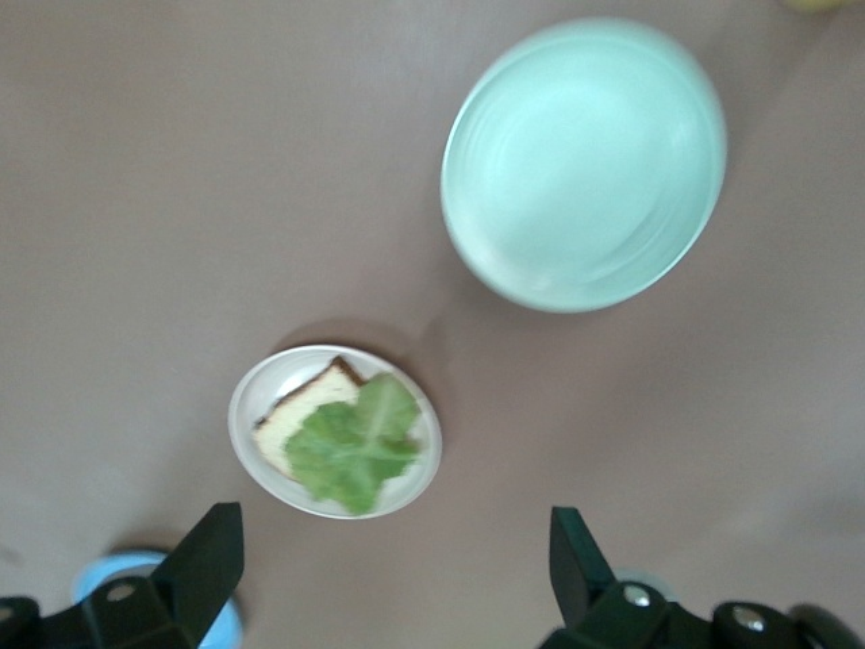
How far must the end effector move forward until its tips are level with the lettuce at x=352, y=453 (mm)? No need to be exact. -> 332mm
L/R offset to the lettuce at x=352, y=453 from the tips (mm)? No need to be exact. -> 67mm to the left
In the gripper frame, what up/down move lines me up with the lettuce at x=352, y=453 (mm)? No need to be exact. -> 102mm down
